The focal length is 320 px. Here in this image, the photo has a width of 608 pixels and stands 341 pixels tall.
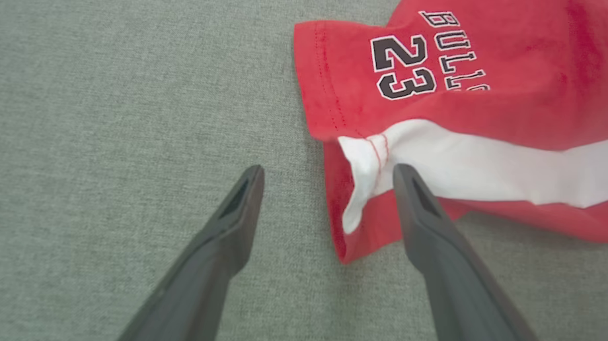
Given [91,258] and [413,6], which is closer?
[91,258]

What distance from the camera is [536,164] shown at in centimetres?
16.0

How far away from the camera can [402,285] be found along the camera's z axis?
141 mm

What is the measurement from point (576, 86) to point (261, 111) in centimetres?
17.7

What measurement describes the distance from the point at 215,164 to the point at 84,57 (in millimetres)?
98

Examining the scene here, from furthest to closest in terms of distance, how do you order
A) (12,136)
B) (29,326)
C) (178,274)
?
(12,136) → (29,326) → (178,274)

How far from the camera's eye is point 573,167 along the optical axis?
163 millimetres

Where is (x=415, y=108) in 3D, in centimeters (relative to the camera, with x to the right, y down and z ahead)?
(5.7, -3.2, 16.0)

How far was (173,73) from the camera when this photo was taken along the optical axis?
0.179m

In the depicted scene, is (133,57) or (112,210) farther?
(133,57)

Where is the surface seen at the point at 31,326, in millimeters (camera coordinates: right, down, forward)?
(-101, 58, 122)

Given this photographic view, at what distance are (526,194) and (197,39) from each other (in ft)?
0.659

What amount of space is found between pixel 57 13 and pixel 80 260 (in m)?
0.156

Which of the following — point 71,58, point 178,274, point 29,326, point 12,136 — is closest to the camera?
point 178,274

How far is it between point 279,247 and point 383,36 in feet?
0.434

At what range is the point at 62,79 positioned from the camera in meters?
0.169

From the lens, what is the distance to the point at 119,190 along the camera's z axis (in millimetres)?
148

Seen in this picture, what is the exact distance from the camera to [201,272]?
73 millimetres

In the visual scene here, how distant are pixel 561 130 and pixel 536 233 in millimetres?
59

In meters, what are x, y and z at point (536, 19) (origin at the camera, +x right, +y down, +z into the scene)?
(0.142, -0.093, 0.182)

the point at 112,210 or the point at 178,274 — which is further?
the point at 112,210

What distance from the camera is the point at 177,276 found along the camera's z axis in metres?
0.072

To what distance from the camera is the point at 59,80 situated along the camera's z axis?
0.168m
